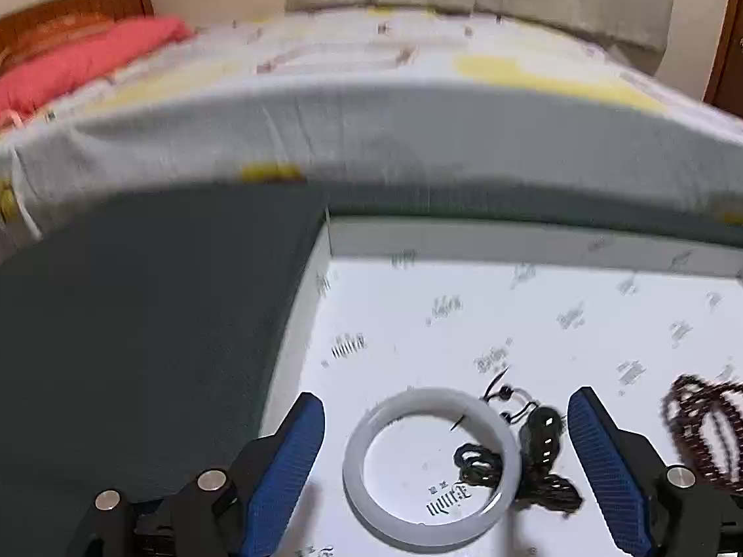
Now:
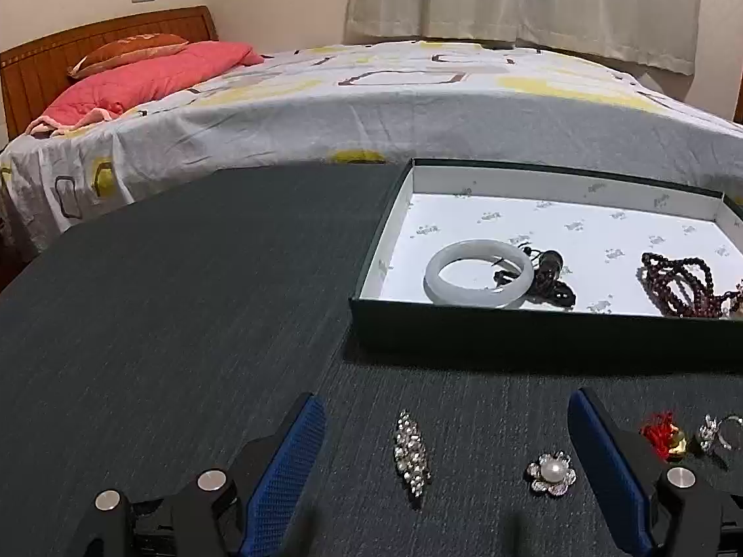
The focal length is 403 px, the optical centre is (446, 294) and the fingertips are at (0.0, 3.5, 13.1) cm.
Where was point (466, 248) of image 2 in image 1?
[409, 403]
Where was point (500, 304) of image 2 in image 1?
[473, 537]
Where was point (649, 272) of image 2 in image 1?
[680, 409]
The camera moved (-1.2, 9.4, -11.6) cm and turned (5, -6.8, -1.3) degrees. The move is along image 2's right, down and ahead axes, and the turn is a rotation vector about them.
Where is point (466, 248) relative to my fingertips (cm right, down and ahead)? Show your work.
Same point in image 1: (409, 403)
Lens distortion: small
Without the rotation = (409, 403) rotated by (-5, 6.8, 1.3) degrees = (454, 441)
Shift in y = 441 - 248 = 193 px
Pixels from centre = 441 - 294 = 147 px
Depth = (focal length · move down - pixels from centre · move ahead) / shift = (403 · 9.4 - 147 · (-11.6)) / 193 = (3788.2 - (-1705.2)) / 193 = 5493.4 / 193 = 28.5 cm
Right of the camera = (x - centre x) · depth / focal length = (466 - 446) · 28.5 / 403 = 1.4 cm
Down from the camera = (y - centre y) · depth / focal length = (248 - 294) · 28.5 / 403 = -3.3 cm
Offset = (right, down, depth) - fingertips = (1.4, -3.3, 28.5) - (0.0, 3.5, 13.1) = (1.4, -6.8, 15.4) cm
Between the fingers? no
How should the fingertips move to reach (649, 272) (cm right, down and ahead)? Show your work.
Same point in image 1: (680, 409)
Lens distortion: too large to triangulate
Depth by eye ≈ 26.6 cm
Right of the camera ≈ 14.7 cm
Down from the camera ≈ -1.6 cm
Offset = (right, down, depth) - fingertips = (14.7, -1.6, 26.6) - (0.0, 3.5, 13.1) = (14.7, -5.1, 13.5) cm
Between the fingers? no
